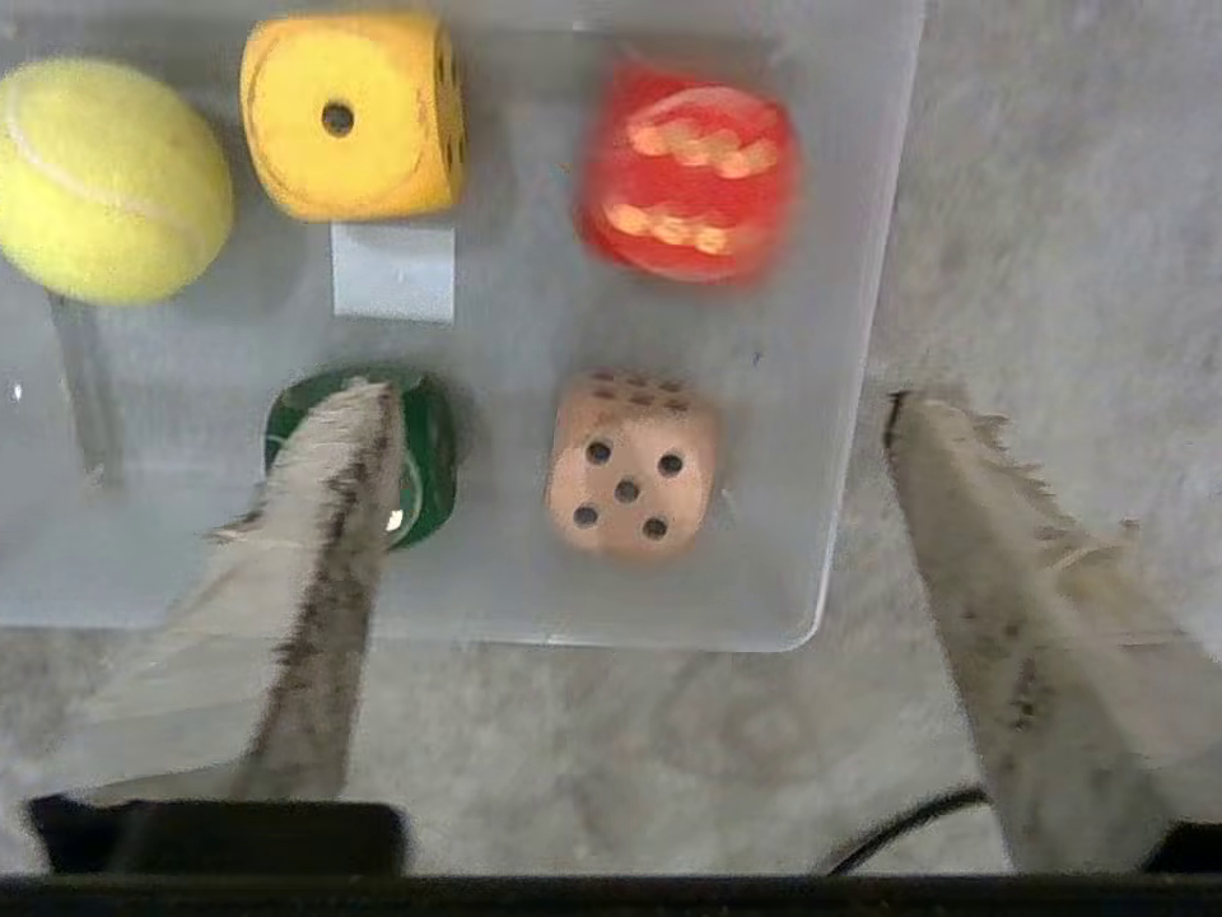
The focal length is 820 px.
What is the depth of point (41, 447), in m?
0.296
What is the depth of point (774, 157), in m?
0.226
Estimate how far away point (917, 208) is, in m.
0.273
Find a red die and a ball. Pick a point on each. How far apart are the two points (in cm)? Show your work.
Red die: pixel (688, 172), depth ≈ 22.4 cm
Ball: pixel (96, 178), depth ≈ 22.0 cm
Gap in the image plane ≈ 16.1 cm
Depth gap = 22.4 − 22.0 = 0.4 cm
Distance = √(gap in the image plane² + depth gap²) = √(16.1² + 0.4²) = 16.1 cm
